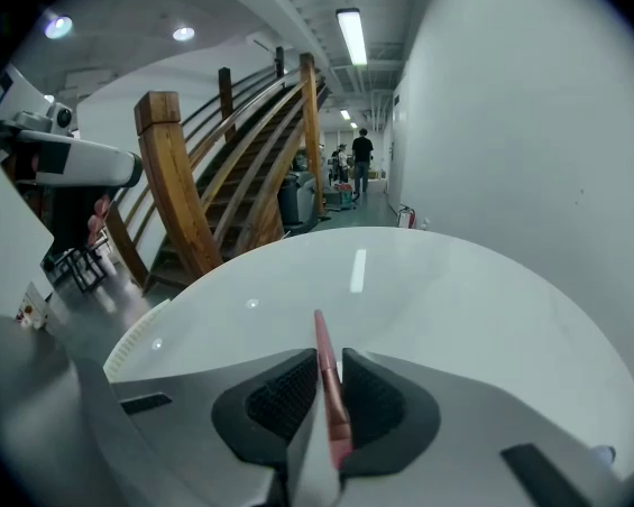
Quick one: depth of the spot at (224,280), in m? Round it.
0.21m.
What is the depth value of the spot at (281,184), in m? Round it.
1.87m.
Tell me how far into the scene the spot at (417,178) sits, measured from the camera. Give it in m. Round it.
1.45m.
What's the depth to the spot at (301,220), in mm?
2170mm.
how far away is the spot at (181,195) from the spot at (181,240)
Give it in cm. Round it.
21cm.
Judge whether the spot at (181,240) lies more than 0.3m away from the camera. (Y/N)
Y.
